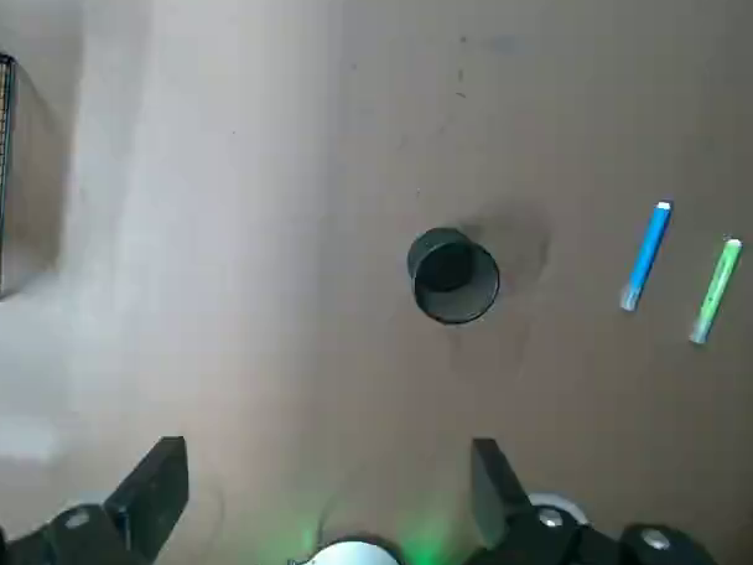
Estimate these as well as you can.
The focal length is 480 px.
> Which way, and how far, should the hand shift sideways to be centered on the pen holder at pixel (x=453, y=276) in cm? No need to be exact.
right 12 cm
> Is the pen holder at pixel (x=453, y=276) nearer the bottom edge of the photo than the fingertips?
no
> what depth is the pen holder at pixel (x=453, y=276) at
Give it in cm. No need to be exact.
approximately 55 cm
